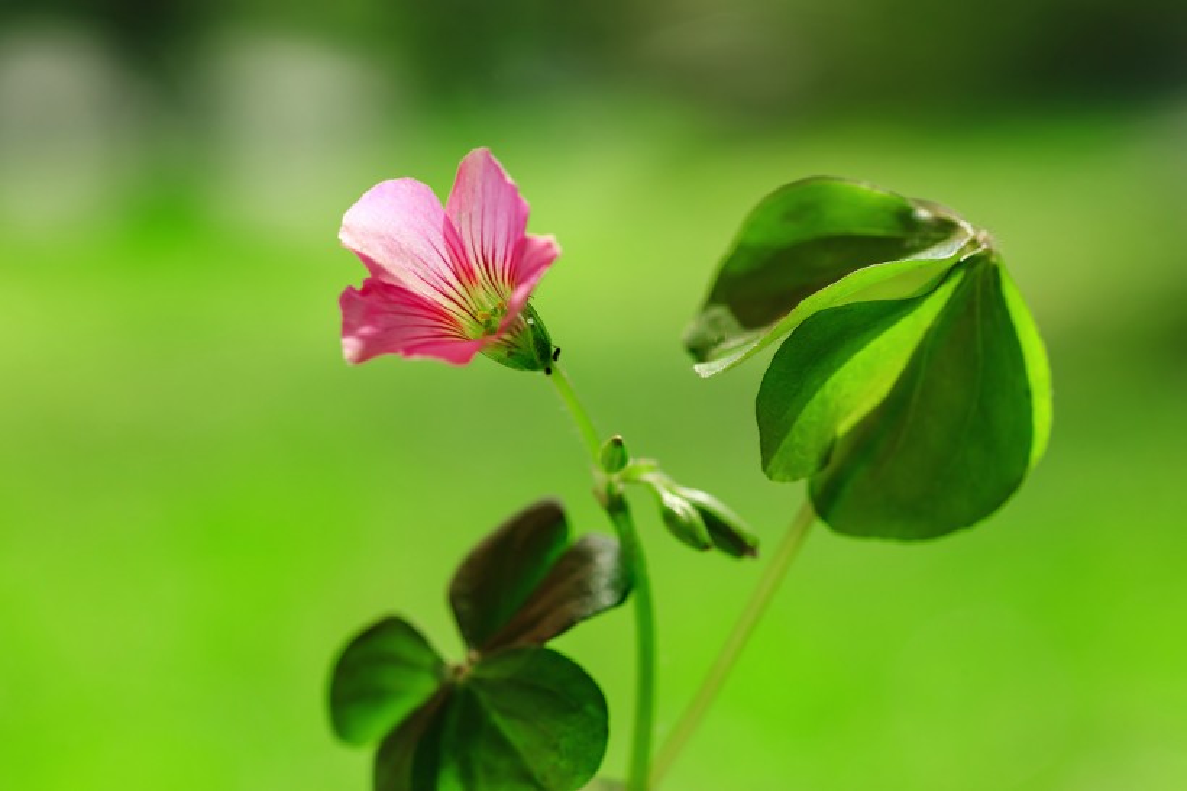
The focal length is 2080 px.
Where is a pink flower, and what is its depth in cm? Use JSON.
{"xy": [446, 270], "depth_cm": 15.3}
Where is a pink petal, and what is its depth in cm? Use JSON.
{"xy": [400, 326], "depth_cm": 14.6}
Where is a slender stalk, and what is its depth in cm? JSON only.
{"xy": [639, 591], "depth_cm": 15.6}
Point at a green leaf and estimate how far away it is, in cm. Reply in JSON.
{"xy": [818, 262], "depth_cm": 17.3}
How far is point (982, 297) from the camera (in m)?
0.16
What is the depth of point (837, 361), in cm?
15.7
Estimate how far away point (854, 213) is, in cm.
17.0
